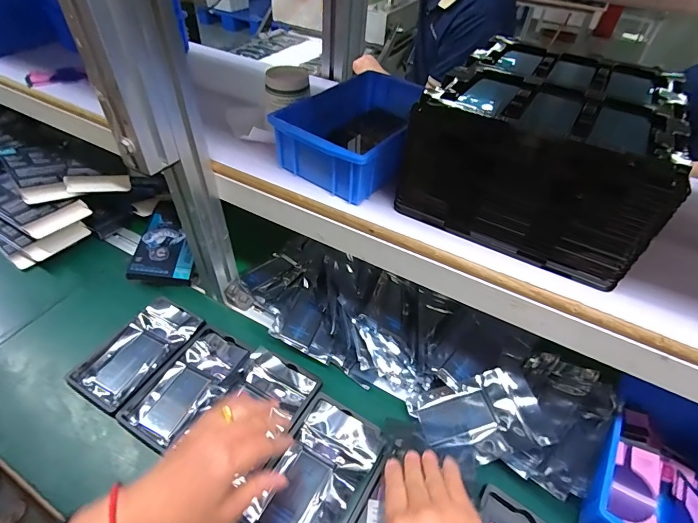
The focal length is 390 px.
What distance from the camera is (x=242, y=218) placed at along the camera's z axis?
84.0cm

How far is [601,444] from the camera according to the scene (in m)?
0.431

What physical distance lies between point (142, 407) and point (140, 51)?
39.8cm

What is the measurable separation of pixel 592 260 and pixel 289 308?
1.248 ft

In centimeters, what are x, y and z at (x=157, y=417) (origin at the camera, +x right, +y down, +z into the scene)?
(-23.4, 19.0, 48.1)

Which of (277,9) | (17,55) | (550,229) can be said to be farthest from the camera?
(277,9)

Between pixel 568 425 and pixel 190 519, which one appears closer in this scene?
pixel 190 519

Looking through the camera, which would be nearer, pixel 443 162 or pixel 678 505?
pixel 443 162

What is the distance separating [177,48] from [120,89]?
0.239ft

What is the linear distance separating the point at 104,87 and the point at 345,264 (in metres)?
0.368

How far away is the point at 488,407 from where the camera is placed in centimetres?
47.0

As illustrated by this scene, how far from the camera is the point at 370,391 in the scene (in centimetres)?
51.5

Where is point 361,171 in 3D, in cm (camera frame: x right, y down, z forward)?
(1.2, -9.0, 39.0)

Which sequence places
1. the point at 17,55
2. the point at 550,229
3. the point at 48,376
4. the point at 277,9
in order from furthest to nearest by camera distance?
the point at 277,9, the point at 17,55, the point at 48,376, the point at 550,229

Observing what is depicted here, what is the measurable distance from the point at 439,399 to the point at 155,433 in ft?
1.142

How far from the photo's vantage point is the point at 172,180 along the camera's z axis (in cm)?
46.3

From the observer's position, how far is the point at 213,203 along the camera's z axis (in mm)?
498

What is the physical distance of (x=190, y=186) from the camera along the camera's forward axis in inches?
17.91

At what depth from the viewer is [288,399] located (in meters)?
0.508

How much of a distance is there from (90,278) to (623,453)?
2.522ft

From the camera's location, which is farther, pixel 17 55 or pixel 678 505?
pixel 17 55

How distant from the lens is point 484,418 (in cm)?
46.5

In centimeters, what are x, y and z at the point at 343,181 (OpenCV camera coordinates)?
(-0.6, -8.4, 41.4)
